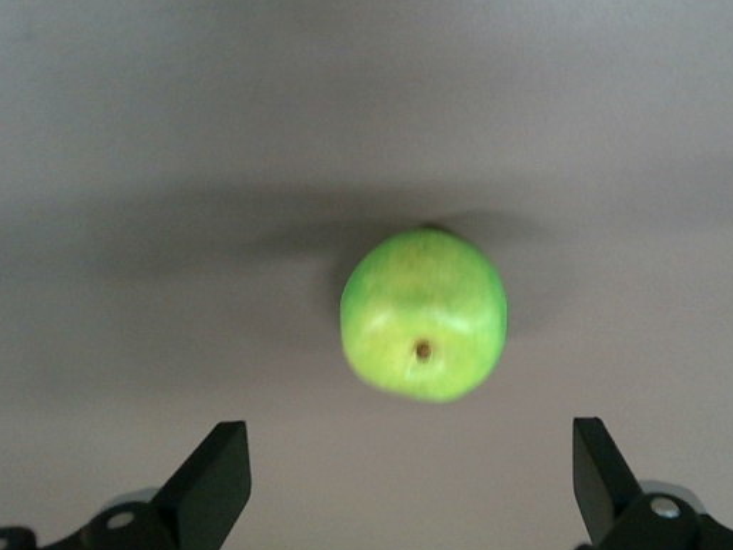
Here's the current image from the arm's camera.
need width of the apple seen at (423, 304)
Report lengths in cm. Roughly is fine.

8 cm

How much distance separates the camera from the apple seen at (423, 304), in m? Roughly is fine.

0.24 m

